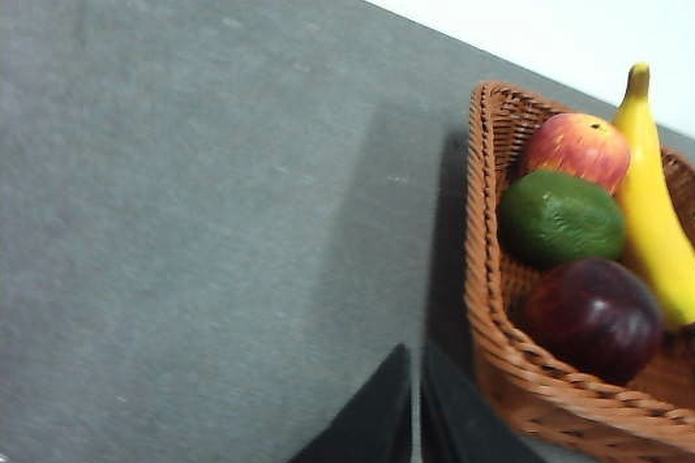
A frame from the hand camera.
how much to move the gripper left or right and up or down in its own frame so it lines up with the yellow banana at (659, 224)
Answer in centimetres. 15.3 centimeters to the right, then 6.5 centimeters down.
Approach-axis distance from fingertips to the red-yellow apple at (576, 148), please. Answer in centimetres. 26.7 centimeters.
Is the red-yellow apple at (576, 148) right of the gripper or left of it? Right.
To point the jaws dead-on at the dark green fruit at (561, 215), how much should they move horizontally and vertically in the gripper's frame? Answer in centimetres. 8.0 centimeters to the right, then 4.4 centimeters down.
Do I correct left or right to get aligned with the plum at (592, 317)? Right.
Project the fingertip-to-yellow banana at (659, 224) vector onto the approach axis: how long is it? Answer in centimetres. 24.8 centimeters.
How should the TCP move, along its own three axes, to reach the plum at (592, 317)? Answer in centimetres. 7.7 centimeters to the right, then 6.3 centimeters down, then 12.7 centimeters forward.
